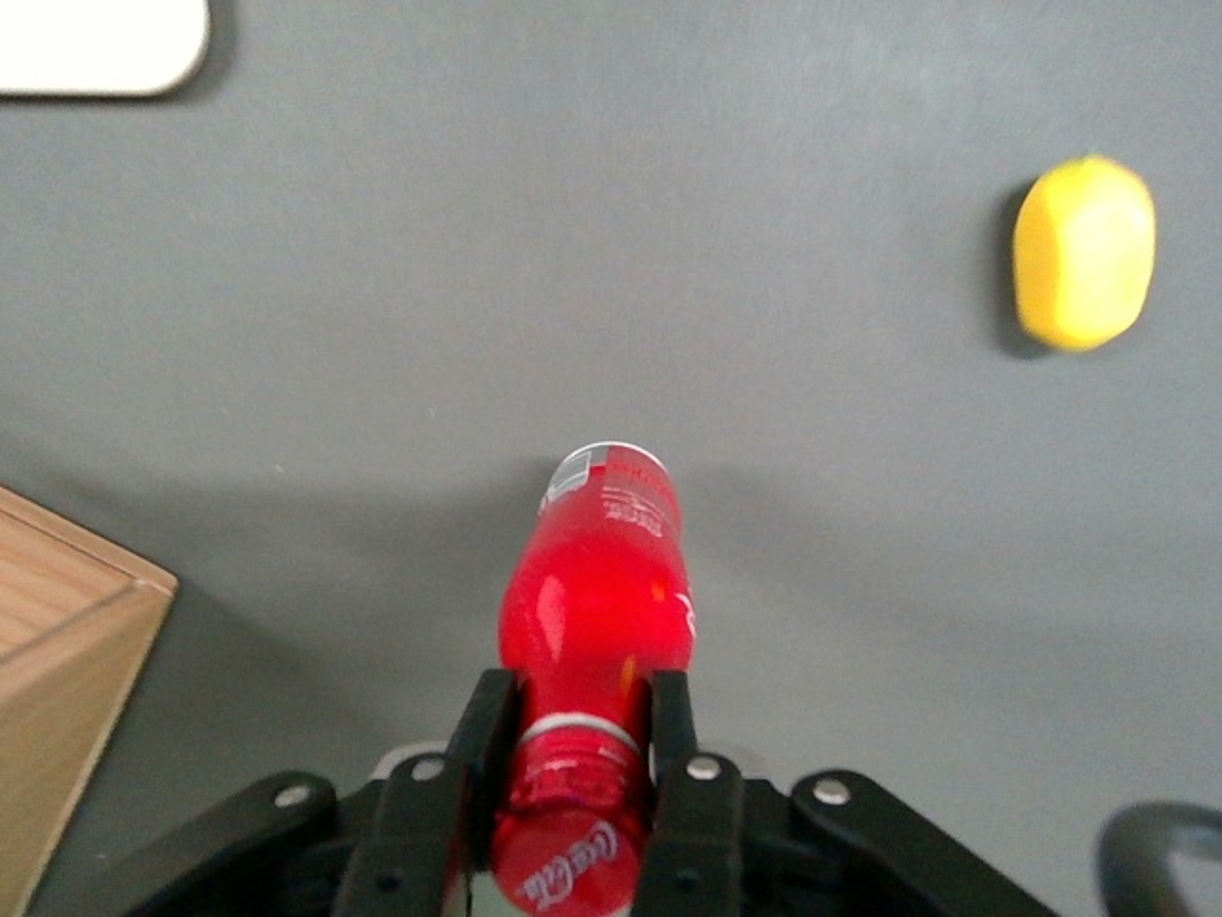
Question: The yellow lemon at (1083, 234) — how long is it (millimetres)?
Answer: 83 mm.

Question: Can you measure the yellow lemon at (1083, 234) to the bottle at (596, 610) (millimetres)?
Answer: 282 mm.

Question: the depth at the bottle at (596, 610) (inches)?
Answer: 6.6 in.

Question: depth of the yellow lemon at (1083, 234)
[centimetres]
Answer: 31.2 cm.

